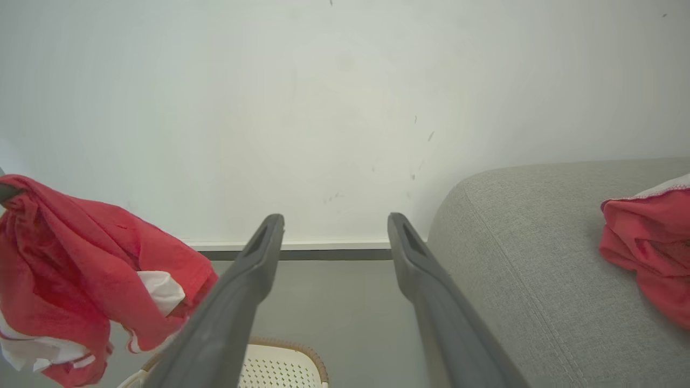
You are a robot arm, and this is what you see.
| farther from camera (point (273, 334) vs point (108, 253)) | point (273, 334) |
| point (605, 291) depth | 208 millimetres |
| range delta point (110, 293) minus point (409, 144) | -332 millimetres |
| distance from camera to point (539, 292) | 236 millimetres |
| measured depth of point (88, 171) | 657 millimetres |
